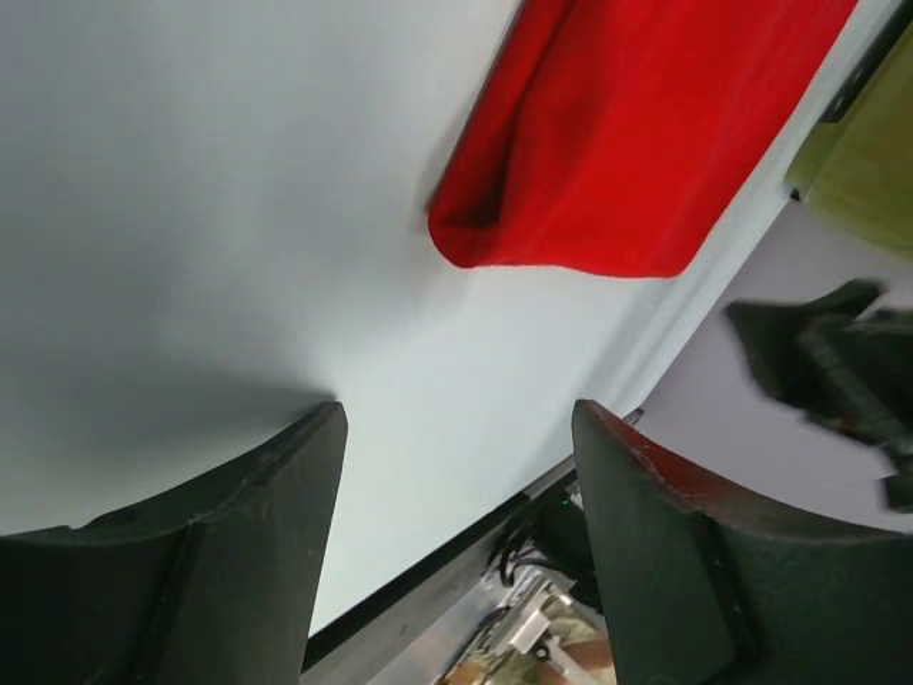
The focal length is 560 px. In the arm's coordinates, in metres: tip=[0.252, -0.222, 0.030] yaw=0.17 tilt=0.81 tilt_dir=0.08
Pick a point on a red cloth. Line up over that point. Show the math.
Red cloth: at (645, 181)
Spot straight below the gripper: (394, 363)
Gap right in the picture: about 0.107 m
Gap up in the picture: about 0.009 m
Picture right, in the arm's axes = (cos(yaw), sin(yaw)) = (cos(0.17), sin(0.17)) = (0.986, 0.169)
Picture up, in the arm's axes = (-sin(yaw), cos(yaw)) = (-0.169, 0.986)
Move = gap right * picture right + gap up * picture up = 0.107 * (0.986, 0.169) + 0.009 * (-0.169, 0.986) = (0.104, 0.027) m
New position = tip + move = (0.252, -0.222) + (0.104, 0.027) = (0.356, -0.195) m
Length of the move = sqrt(0.104^2 + 0.027^2) = 0.107 m
Lined up to begin with (within 0.02 m)? 0.107 >= 0.02, so no
